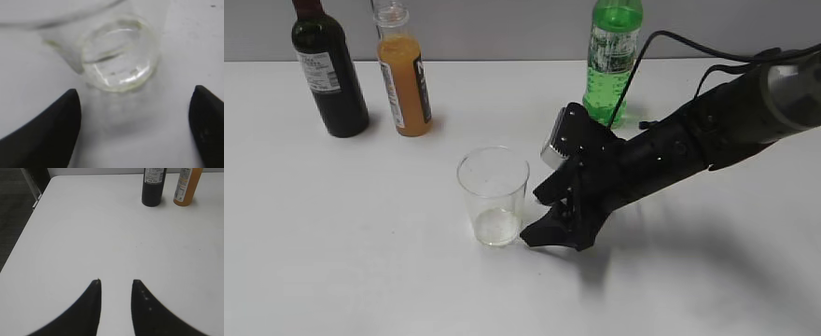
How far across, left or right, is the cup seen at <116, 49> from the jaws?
Left by 12 millimetres.
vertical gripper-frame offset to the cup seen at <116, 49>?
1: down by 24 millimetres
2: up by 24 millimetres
2
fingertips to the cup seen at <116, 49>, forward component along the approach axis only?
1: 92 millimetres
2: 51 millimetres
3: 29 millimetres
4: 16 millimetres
3
